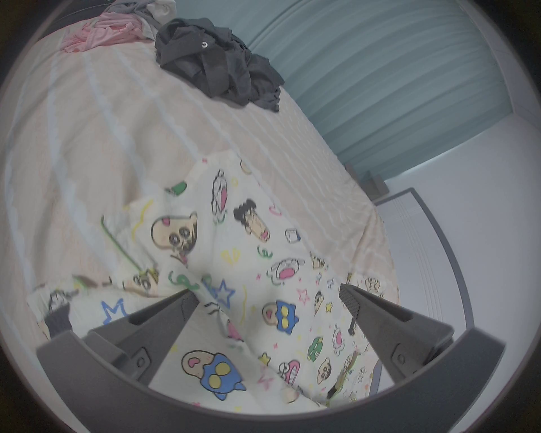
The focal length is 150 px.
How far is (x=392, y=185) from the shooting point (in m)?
1.100

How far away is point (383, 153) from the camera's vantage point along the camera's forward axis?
3.630 ft

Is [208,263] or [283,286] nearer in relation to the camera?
[208,263]

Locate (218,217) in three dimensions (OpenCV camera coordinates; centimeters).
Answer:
(-5.7, 0.1, 15.7)

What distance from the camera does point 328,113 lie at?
1.011 m

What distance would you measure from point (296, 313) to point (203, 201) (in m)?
0.186

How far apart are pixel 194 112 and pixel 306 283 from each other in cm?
33.4

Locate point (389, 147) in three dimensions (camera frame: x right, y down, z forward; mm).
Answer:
(1118, -639, 1044)

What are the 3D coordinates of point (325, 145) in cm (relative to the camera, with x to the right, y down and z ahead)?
(36.8, -46.8, 86.9)

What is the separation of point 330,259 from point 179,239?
12.09 inches

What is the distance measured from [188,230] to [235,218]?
0.062 meters

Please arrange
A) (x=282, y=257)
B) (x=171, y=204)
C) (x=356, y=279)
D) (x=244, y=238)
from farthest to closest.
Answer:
1. (x=356, y=279)
2. (x=282, y=257)
3. (x=244, y=238)
4. (x=171, y=204)

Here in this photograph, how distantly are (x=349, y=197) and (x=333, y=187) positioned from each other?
151 millimetres

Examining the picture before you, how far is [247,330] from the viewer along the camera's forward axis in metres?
0.128

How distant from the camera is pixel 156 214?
0.357 feet

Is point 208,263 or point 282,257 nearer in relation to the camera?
point 208,263

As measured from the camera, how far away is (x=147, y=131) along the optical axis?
0.129 metres

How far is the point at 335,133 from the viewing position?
43.83 inches

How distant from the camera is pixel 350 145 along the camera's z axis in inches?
45.46

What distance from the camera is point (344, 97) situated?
879 millimetres

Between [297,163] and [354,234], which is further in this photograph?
[354,234]

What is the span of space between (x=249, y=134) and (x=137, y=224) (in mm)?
265

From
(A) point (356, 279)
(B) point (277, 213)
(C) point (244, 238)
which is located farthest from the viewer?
(A) point (356, 279)
